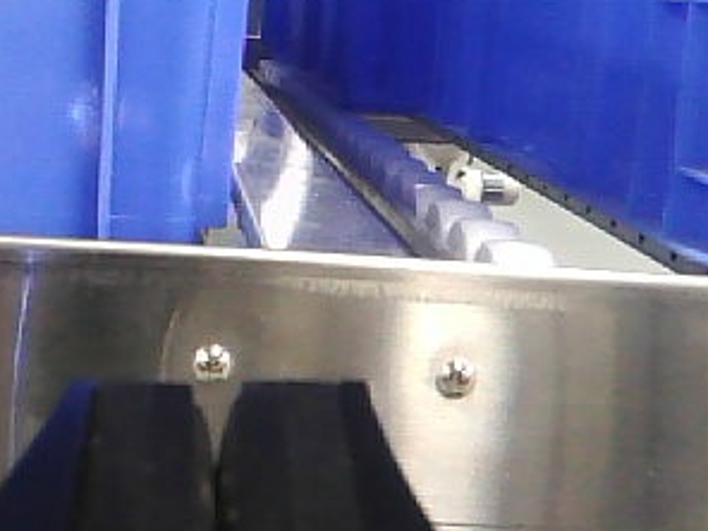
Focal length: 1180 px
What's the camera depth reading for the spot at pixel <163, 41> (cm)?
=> 28.0 cm.
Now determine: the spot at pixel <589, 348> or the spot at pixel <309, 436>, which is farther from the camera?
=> The spot at pixel <589, 348>.
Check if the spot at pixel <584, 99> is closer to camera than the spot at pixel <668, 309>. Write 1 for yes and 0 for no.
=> 0
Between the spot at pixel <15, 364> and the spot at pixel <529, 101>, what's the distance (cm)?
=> 33.3 cm.
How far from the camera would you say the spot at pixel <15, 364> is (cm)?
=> 27.2 cm.
